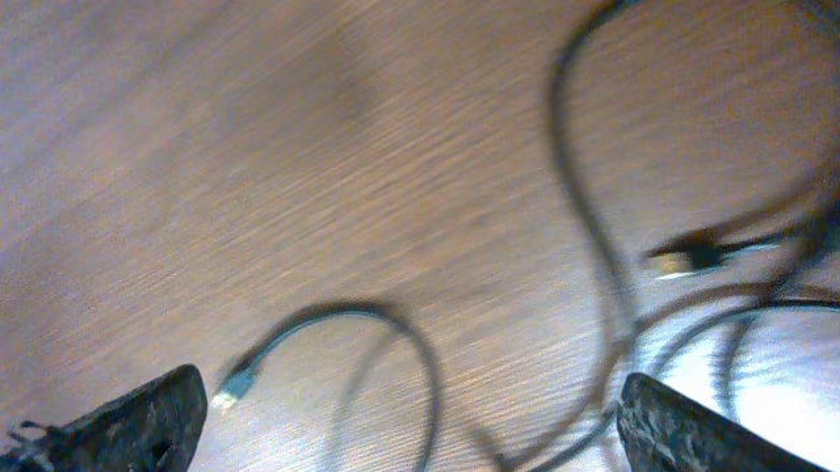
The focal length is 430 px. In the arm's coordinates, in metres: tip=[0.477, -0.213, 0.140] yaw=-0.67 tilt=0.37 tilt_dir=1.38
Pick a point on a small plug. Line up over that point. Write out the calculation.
Small plug: pixel (238, 384)
Going straight down, the gripper lands at: (464, 270)
Gap right in the image ≈ -0.148 m
Gap up in the image ≈ -0.084 m
Image right, in the arm's axes = (cos(yaw), sin(yaw)) = (cos(-0.67), sin(-0.67)) = (0.784, -0.621)
Image up, in the arm's axes = (-sin(yaw), cos(yaw)) = (0.621, 0.784)
Move = gap right × image right + gap up × image up = -0.148 × (0.784, -0.621) + (-0.084) × (0.621, 0.784) = (-0.168, 0.026) m
New position = tip + move = (0.477, -0.213) + (-0.168, 0.026) = (0.309, -0.187) m
Length of the move = √((-0.168)² + 0.026²) = 0.170 m
Lined up before moving (within 0.02 m)? 0.170 ≥ 0.02, so no
